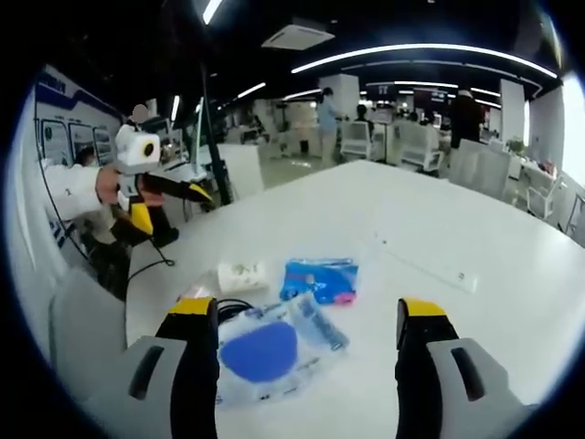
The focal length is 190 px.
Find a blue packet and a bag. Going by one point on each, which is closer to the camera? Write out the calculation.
Blue packet: pixel (321, 278), depth ≈ 32.3 cm
Bag: pixel (265, 347), depth ≈ 20.6 cm
Depths: 20.6 < 32.3
Closer: bag
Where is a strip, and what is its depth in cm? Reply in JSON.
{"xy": [430, 265], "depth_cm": 32.5}
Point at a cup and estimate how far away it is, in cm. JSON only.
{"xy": [240, 274], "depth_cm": 29.9}
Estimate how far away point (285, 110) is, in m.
4.728
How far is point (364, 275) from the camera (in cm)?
33.7
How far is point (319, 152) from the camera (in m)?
4.312
